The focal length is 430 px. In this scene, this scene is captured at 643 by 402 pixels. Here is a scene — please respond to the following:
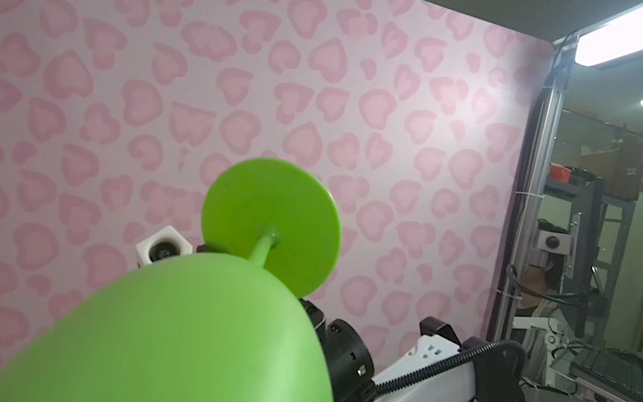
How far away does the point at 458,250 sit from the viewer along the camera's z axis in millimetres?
836

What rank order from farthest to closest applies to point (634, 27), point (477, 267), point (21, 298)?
point (477, 267) → point (21, 298) → point (634, 27)

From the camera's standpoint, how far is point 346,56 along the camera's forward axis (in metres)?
0.793

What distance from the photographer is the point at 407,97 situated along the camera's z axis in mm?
814

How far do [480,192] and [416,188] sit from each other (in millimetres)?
132

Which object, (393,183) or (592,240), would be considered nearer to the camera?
(592,240)

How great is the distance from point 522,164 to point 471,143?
4.33 inches

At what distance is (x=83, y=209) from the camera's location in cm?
71.2

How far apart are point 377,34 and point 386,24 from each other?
27mm

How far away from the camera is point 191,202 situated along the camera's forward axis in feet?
2.452

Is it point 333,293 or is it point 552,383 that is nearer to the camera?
point 333,293

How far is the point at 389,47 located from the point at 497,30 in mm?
221

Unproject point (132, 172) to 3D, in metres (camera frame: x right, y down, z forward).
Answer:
(-0.321, -0.044, 0.726)

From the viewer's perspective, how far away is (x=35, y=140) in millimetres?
693

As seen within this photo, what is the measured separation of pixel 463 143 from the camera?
833 mm

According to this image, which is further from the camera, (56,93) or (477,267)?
(477,267)

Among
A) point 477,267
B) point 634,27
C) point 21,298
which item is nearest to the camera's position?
point 634,27

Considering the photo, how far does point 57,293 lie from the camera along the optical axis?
0.709m

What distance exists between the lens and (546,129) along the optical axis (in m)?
0.822

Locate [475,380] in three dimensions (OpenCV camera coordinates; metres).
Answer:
(0.152, 0.167, 0.421)

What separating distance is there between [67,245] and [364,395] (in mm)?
586

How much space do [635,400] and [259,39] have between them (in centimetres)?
81.5

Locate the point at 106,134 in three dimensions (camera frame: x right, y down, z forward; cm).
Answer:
(-35.9, -10.4, 71.6)
